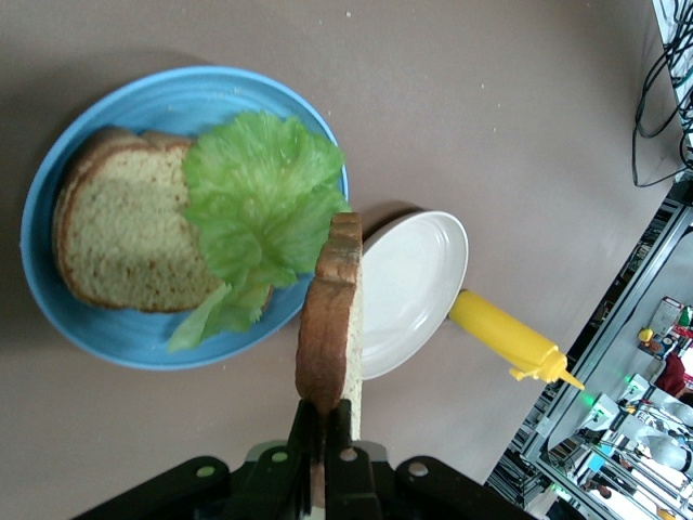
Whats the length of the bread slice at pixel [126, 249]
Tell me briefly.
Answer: 11.0 cm, roughly.
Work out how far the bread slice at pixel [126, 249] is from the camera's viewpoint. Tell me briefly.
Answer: Looks like 23.4 cm.
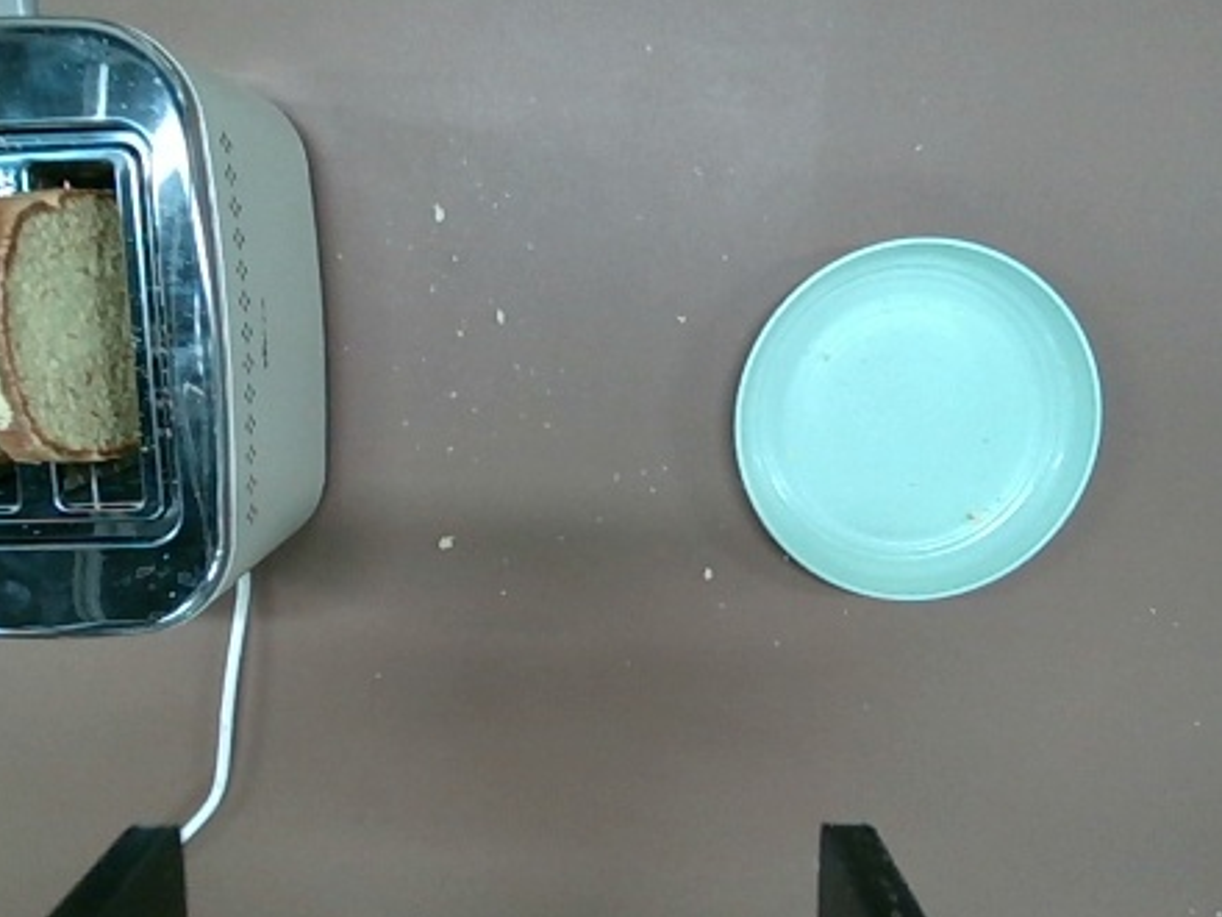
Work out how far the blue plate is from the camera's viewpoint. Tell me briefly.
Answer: Looks like 59.6 cm.
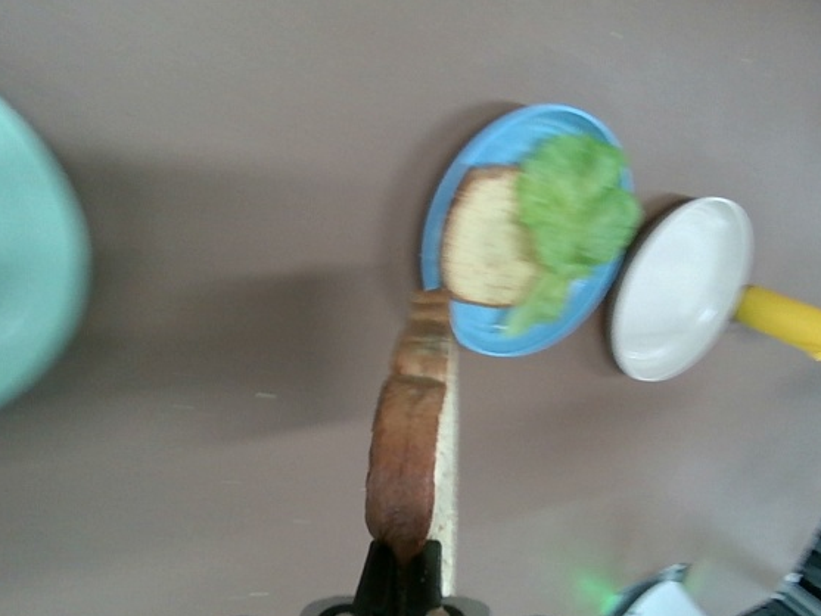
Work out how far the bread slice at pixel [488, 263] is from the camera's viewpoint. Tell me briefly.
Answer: Looks like 42.9 cm.
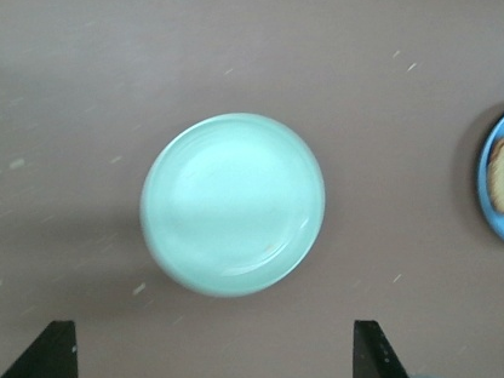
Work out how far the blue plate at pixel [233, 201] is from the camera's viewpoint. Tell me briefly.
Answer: Looks like 53.3 cm.
